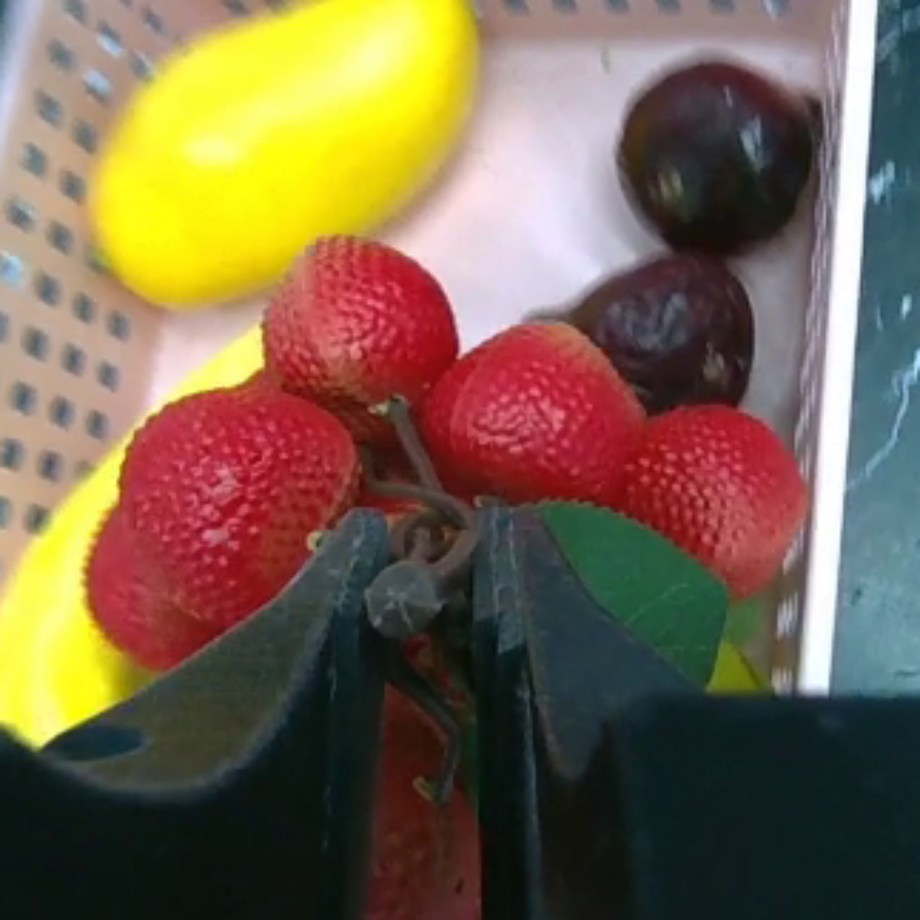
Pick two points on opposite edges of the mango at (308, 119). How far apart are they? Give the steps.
Real span ≈ 11.5 cm
Edge pixels: (94, 239), (473, 29)
Span in the image = sqrt((473 - 94)^2 + (239 - 29)^2) = 433 px
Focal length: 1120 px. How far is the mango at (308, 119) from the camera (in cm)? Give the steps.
Distance from the camera = focal length * real span / span in the image = 1120 * 11.5 / 433 = 29.7 cm
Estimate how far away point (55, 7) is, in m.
0.291
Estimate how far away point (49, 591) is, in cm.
25.8
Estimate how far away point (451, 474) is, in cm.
18.1
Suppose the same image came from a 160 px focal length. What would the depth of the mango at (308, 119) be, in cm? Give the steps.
Distance from the camera = focal length * real span / span in the image = 160 * 11.5 / 433 = 4.2 cm
